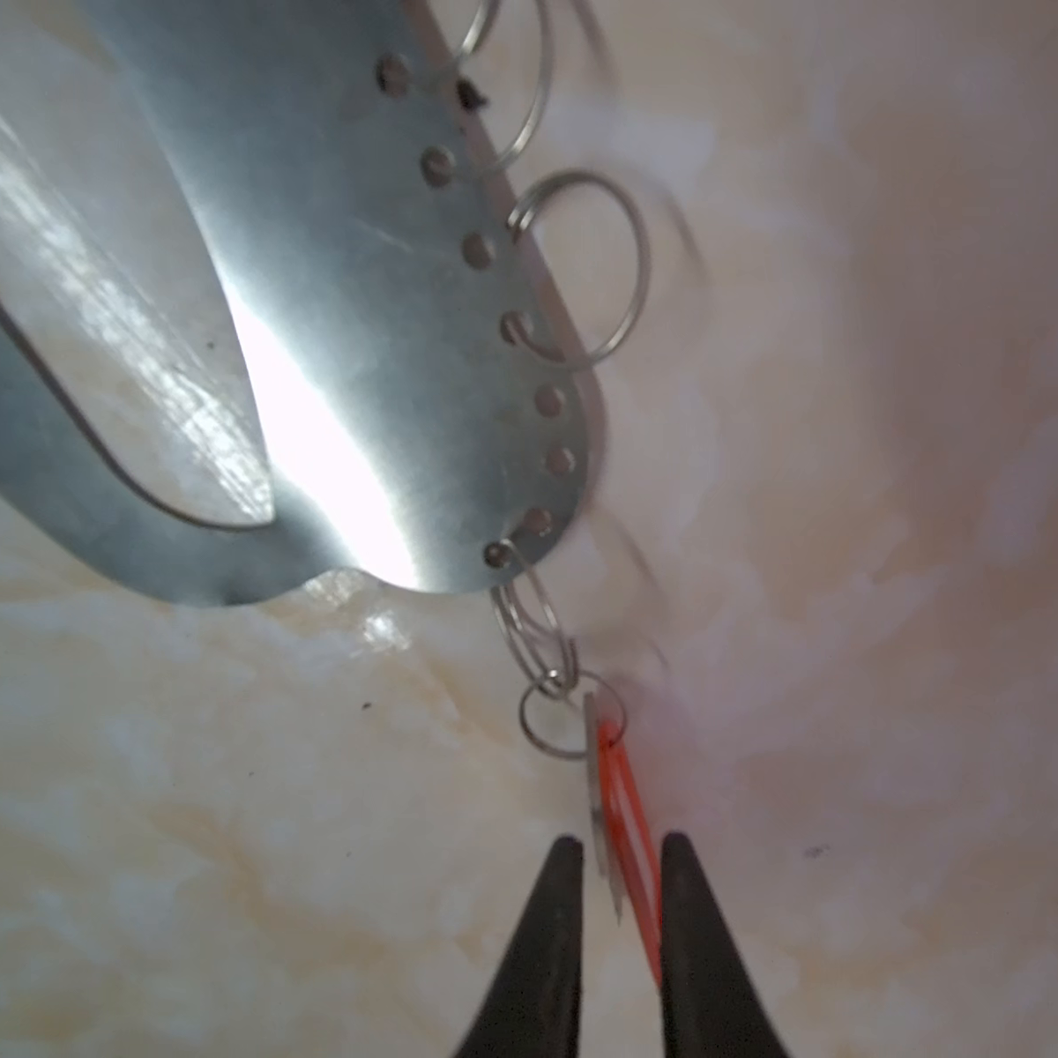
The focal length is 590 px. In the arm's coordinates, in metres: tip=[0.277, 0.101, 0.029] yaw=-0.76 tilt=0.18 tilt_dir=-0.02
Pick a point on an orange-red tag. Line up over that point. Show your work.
Orange-red tag: pixel (620, 799)
Spot straight below the gripper: (598, 778)
Error right in the image ≈ 0.005 m
Error up in the image ≈ -0.006 m
Image right, in the arm's axes = (cos(yaw), sin(yaw)) = (cos(-0.76), sin(-0.76)) = (0.725, -0.689)
Image up, in the arm's axes = (-sin(yaw), cos(yaw)) = (0.689, 0.725)
Move = error right × image right + error up × image up = 0.005 × (0.725, -0.689) + (-0.006) × (0.689, 0.725) = (-0.001, -0.008) m
Goal = tip + move = (0.277, 0.101) + (-0.001, -0.008) = (0.276, 0.093) m
Distance to move = √((-0.001)² + (-0.008)²) = 0.008 m
Lined up already (within 0.02 m)? 0.008 < 0.02, so yes
